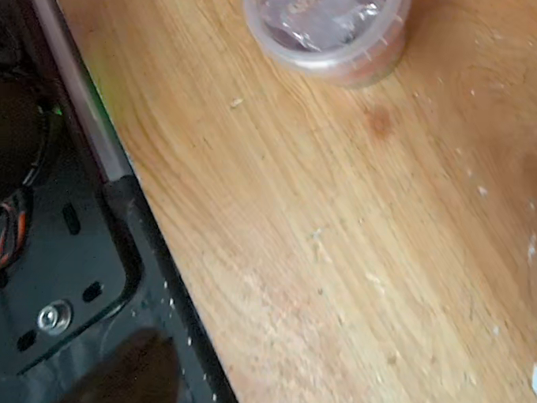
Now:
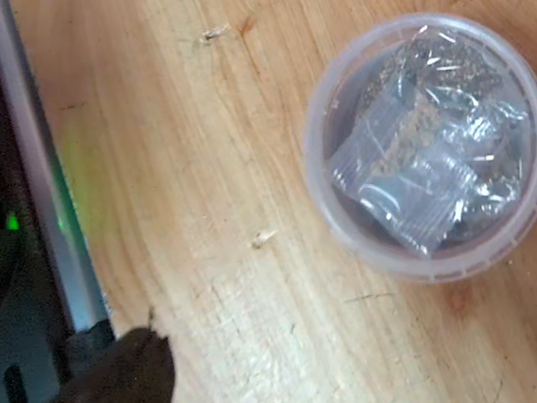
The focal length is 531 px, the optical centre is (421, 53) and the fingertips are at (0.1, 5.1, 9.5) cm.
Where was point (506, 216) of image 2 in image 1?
[376, 23]
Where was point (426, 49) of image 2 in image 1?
out of view
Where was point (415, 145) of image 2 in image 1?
out of view
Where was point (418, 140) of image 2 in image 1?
out of view
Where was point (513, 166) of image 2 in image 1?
out of view
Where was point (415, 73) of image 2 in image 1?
out of view
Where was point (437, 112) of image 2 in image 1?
out of view
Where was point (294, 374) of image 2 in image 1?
[266, 187]
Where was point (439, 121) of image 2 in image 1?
out of view
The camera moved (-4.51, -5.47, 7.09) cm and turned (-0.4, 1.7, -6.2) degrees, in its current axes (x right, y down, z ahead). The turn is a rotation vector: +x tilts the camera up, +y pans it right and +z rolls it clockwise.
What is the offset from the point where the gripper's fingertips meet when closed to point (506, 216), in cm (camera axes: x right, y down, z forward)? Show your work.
Same point in image 1: (376, 23)
Lens distortion: small
With the camera's turn undone = (376, 23) rotated by (0.4, -1.7, 6.2) degrees = (364, 14)
Disparity in y = 14 - 216 = -202 px
Pixels from centre = 14 - 53 = -39 px
Depth = (focal length * move down - pixels from centre * move ahead) / disparity = (531 * (-5.47) - (-39) * 7.09) / (-202) = (-2904.57 - (-276.51)) / (-202) = -2628.06 / (-202) = 13.0 cm
Right of the camera: about 2.1 cm
Down from the camera: about 3.7 cm
From the fingertips = (right, down, depth) - fingertips = (2.1, 3.7, 13.0) - (0.1, 5.1, 9.5) = (2.0, -1.4, 3.5) cm
Between the fingers? no
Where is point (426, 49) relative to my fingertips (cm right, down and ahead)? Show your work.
Same point in image 1: out of view, so can't triangulate
Estimated depth: about 15.1 cm
Right of the camera = (x - centre x) * depth / focal length = (426 - 421) * 15.1 / 531 = 0.1 cm
Down from the camera = (y - centre y) * depth / focal length = (49 - 53) * 15.1 / 531 = -0.1 cm
From the fingertips = (right, down, depth) - fingertips = (0.1, -0.1, 15.1) - (0.1, 5.1, 9.5) = (0.0, -5.2, 5.6) cm
Between the fingers? no
